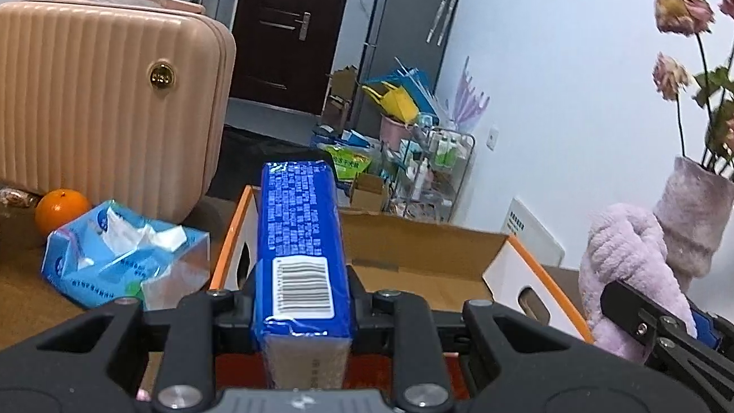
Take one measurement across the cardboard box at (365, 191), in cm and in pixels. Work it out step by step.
Physical size ≈ 21.2 cm
Edge pixels: (350, 190), (388, 194)
Size in the image = √((388 − 350)² + (194 − 190)²) = 38 px
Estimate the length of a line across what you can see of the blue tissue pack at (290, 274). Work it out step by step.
Physical size ≈ 2.5 cm
Edge pixels: (255, 274), (347, 274)
Size in the image = 347 − 255 = 92 px
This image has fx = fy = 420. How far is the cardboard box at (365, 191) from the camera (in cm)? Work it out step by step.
Depth = focal length × physical size / size in the image = 420 × 21.2 / 38 = 234.3 cm
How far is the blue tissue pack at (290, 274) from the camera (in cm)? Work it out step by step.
Depth = focal length × physical size / size in the image = 420 × 2.5 / 92 = 11.4 cm
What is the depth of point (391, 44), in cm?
284.6
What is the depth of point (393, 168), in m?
2.453
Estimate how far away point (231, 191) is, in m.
1.265
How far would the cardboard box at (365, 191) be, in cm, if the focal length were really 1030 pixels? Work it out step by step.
Depth = focal length × physical size / size in the image = 1030 × 21.2 / 38 = 574.6 cm
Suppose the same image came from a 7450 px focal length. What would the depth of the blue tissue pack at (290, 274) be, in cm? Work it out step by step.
Depth = focal length × physical size / size in the image = 7450 × 2.5 / 92 = 202.4 cm
